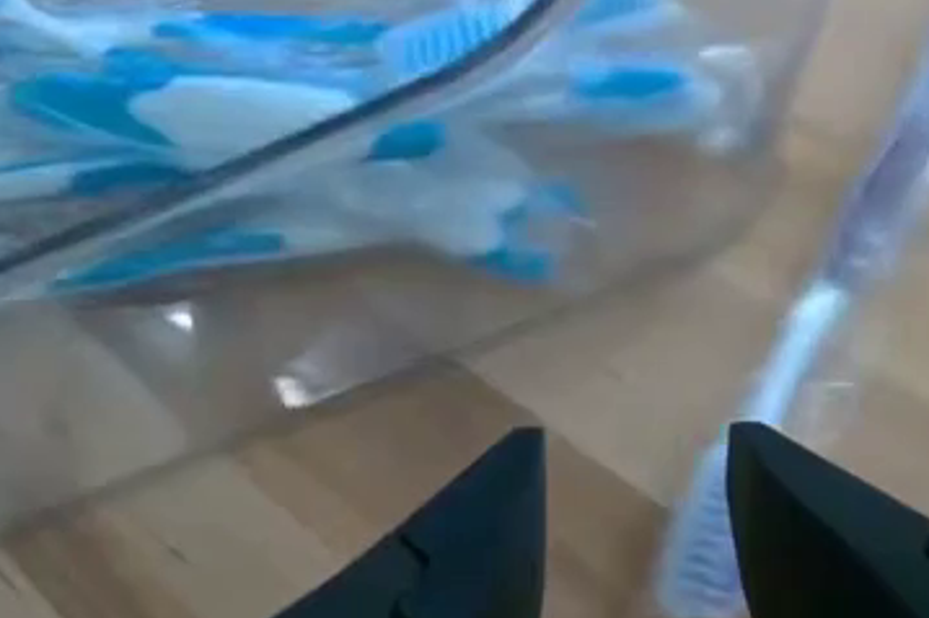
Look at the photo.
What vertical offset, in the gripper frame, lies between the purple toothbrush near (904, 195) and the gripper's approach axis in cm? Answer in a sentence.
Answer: The vertical component of the purple toothbrush near (904, 195)'s offset from the gripper axis, in the wrist image, is 2.0 centimetres up.
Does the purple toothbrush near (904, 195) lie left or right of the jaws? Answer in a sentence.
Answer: To line up with the purple toothbrush near (904, 195), the gripper must shift right.
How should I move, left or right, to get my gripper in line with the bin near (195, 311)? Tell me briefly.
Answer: The bin near (195, 311) lies to the gripper's left.
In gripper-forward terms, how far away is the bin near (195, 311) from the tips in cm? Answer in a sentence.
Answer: Only counting the approach direction, the bin near (195, 311) is forward of the fingertip plane by 7.2 centimetres.
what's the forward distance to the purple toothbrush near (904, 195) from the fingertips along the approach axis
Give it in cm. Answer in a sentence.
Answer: Along where the gripper points, the separation between its tips and the purple toothbrush near (904, 195) is 6.4 centimetres.
